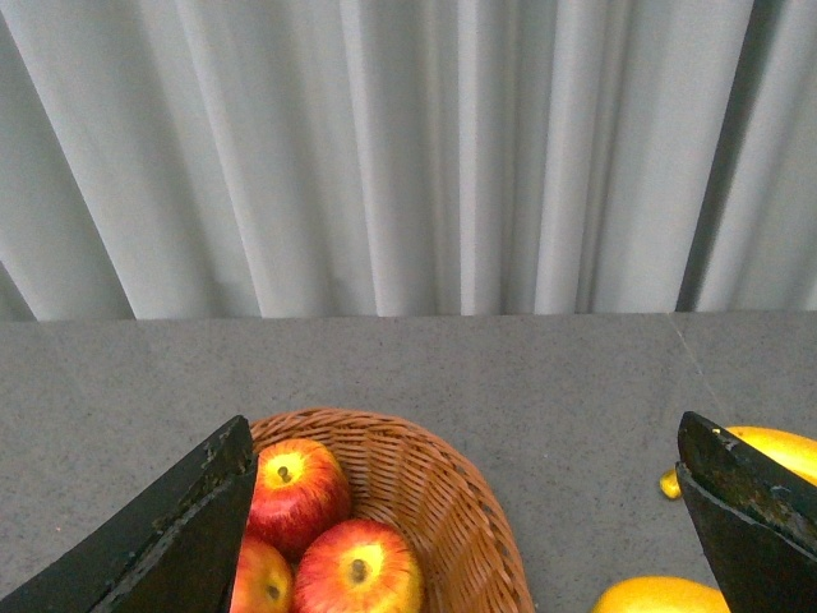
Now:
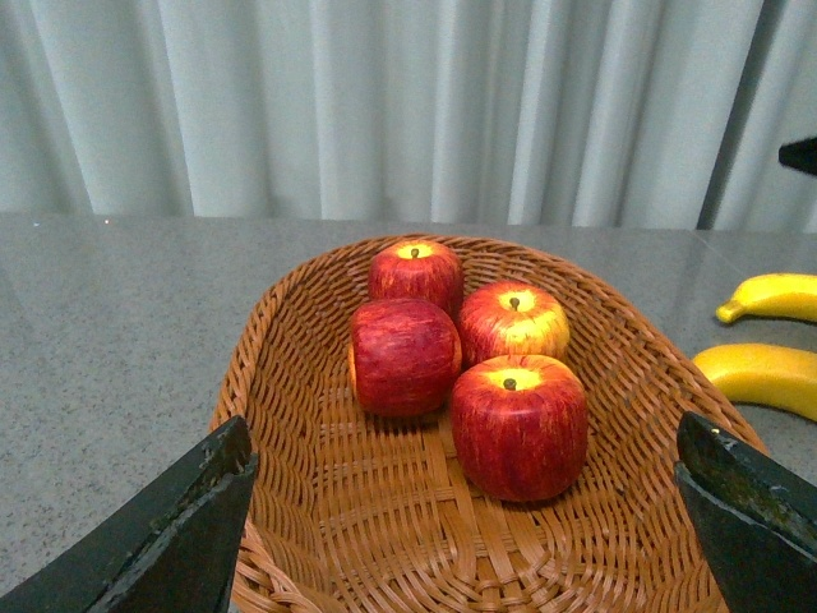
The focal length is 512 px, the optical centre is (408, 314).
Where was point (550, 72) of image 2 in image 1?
[487, 161]
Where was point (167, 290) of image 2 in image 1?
[75, 451]
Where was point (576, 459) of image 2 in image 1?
out of view
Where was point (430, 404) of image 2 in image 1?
out of view
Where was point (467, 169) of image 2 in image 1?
[410, 261]
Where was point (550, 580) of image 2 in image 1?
out of view
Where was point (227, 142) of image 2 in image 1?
[151, 253]
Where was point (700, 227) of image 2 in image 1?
[680, 309]
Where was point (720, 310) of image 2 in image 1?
[664, 483]
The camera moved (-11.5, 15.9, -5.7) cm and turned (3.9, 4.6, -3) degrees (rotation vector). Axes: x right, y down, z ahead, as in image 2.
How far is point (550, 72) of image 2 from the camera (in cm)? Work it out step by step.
Same point in image 1: (487, 161)
Lens distortion: small
Without the rotation = (487, 161) rotated by (-3.9, -4.6, 3) degrees = (451, 203)
Parallax in y = 203 - 72 = 131 px
Pixels from centre = 203 - 314 = -111 px
Depth = (focal length * move down - pixels from centre * move ahead) / parallax = (512 * 15.9 - (-111) * (-5.7)) / 131 = (8140.8 - 632.7) / 131 = 7508.1 / 131 = 57.3 cm
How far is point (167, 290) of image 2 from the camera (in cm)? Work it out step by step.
Same point in image 1: (75, 451)
Lens distortion: small
Without the rotation = (75, 451) rotated by (-3.9, -4.6, 3) degrees = (-3, 478)
Parallax in y = 478 - 290 = 188 px
Pixels from centre = 478 - 314 = 164 px
Depth = (focal length * move down - pixels from centre * move ahead) / parallax = (512 * 15.9 - 164 * (-5.7)) / 188 = (8140.8 - (-934.8)) / 188 = 9075.6 / 188 = 48.3 cm
